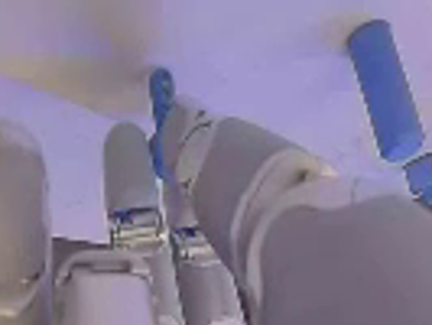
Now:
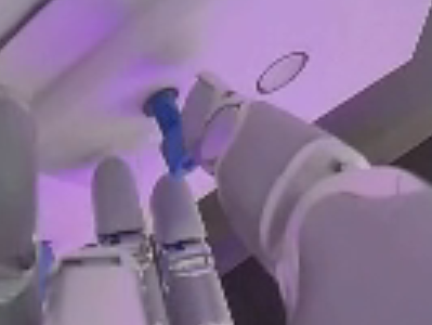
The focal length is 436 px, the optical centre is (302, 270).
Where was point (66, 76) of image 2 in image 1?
out of view
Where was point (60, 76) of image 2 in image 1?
out of view
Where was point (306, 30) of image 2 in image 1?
out of view
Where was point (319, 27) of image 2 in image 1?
out of view
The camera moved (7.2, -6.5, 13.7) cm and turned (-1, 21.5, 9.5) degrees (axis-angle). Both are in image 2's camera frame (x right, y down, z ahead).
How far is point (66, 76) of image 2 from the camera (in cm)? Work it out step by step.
Same point in image 1: out of view, so can't triangulate
Depth ≈ 9.4 cm
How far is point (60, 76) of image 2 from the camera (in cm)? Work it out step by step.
Same point in image 1: out of view, so can't triangulate
Depth ≈ 9.2 cm
